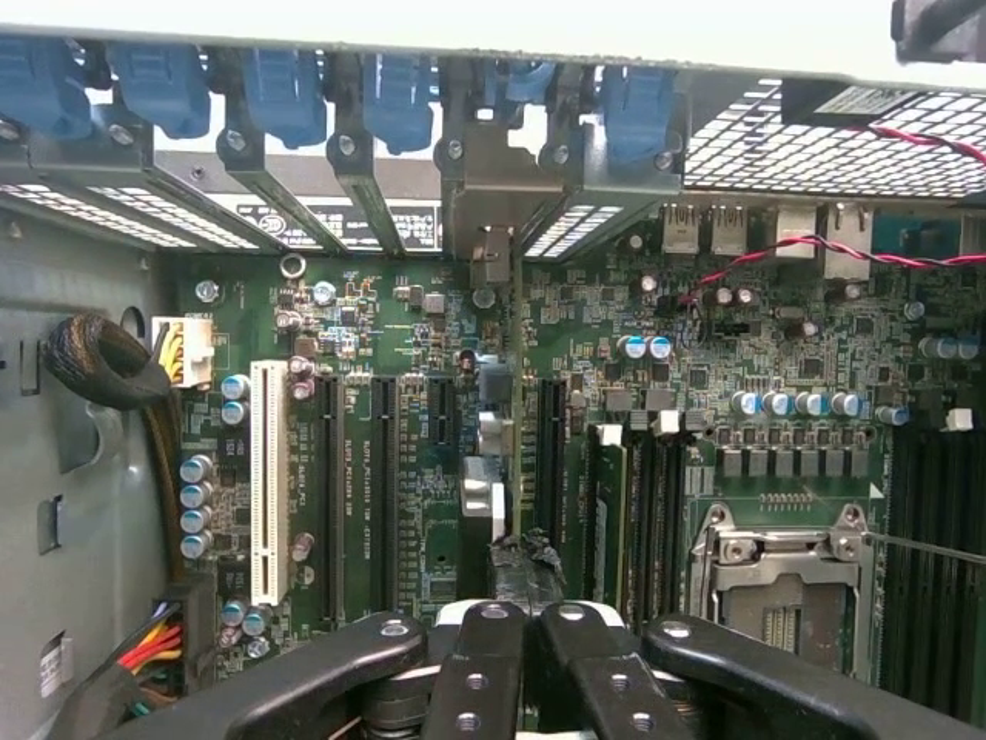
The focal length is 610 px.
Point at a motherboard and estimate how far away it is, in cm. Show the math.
Location: (689, 435)
Endpoints: (183, 440), (892, 447)
Span in the image = √((892 - 183)² + (447 - 440)²) = 709 px
Real span ≈ 27.3 cm
Distance = focal length × real span / span in the image = 610 × 27.3 / 709 = 23.5 cm
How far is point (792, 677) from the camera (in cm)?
8.7
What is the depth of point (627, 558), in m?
0.230
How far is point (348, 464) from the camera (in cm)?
22.5
